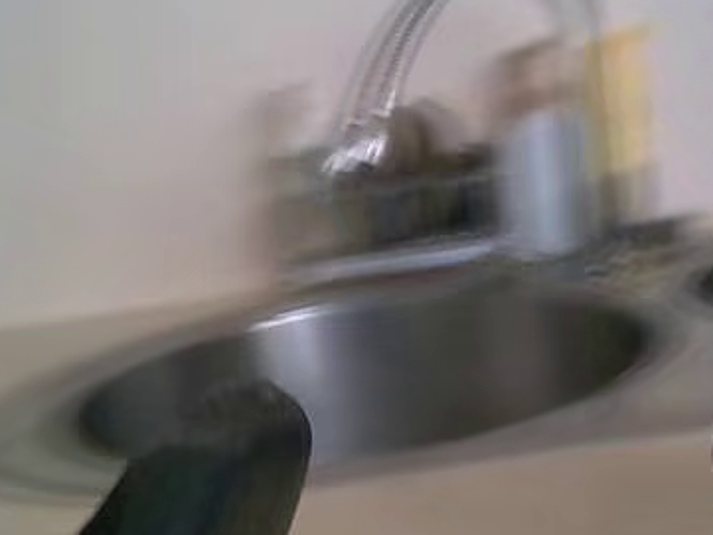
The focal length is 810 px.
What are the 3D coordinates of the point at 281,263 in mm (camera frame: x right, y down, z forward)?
(-69, -3, 772)

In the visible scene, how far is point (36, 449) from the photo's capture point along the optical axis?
0.477m

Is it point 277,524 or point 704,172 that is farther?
point 704,172

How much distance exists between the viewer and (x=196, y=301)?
825 millimetres

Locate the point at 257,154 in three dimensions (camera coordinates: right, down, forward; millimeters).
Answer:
(-93, -107, 800)

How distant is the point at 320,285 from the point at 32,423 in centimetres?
28.5

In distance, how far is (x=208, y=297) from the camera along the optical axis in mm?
825

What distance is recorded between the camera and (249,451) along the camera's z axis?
8.0 cm

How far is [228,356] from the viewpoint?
2.219 feet

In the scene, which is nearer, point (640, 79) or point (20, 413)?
point (20, 413)

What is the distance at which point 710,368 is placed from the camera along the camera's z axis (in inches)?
15.06

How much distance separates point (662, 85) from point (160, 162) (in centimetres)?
49.0

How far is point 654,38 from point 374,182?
30.5 cm

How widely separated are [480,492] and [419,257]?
44.8 centimetres

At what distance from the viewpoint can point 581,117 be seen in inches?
28.52

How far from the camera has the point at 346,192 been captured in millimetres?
730

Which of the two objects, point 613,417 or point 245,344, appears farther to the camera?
point 245,344
